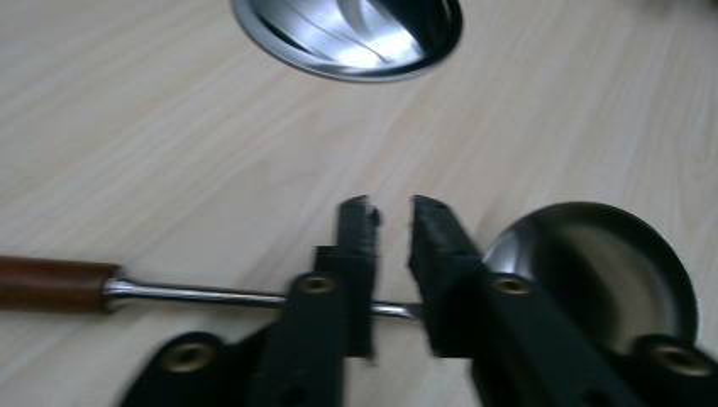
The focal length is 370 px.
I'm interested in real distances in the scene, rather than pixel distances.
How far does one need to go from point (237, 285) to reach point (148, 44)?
0.143 m

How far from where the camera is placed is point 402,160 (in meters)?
0.184

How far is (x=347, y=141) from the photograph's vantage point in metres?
0.185

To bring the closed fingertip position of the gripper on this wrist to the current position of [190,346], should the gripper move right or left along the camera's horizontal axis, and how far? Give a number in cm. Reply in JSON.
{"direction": "left", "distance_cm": 3.7}

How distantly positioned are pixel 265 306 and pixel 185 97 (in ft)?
0.381

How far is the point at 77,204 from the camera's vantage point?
149 millimetres

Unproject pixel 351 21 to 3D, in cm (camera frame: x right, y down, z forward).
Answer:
(-0.5, -11.4, 22.9)

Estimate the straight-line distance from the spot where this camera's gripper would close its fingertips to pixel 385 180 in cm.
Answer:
6.6

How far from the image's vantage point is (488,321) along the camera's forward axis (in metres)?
0.067

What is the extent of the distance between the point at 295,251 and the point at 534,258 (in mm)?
98

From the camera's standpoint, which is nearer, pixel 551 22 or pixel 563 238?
pixel 563 238

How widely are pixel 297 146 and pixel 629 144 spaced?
192mm

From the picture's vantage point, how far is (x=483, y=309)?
0.070 meters

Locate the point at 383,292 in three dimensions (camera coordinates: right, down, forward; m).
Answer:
(0.010, 0.036, 0.150)

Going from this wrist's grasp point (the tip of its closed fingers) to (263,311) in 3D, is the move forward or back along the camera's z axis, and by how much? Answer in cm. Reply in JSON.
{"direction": "forward", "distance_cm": 2.6}

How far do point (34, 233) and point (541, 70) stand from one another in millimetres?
280

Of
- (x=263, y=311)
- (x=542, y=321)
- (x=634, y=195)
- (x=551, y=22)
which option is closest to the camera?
(x=542, y=321)

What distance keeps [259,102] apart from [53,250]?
10.8 cm

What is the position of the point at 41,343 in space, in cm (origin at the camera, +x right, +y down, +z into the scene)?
(-10.8, 4.8, 12.5)

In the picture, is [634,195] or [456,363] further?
[634,195]

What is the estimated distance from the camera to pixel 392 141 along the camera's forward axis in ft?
0.620

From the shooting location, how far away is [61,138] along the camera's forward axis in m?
0.162

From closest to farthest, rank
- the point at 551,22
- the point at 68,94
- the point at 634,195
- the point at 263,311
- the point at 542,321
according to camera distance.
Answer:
the point at 542,321
the point at 263,311
the point at 68,94
the point at 634,195
the point at 551,22

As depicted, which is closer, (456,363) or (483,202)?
(456,363)

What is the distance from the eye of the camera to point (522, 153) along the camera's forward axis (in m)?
0.198

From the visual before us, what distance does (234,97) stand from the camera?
0.614 ft

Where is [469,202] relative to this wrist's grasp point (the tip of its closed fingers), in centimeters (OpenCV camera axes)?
(4.4, -0.8, 6.4)
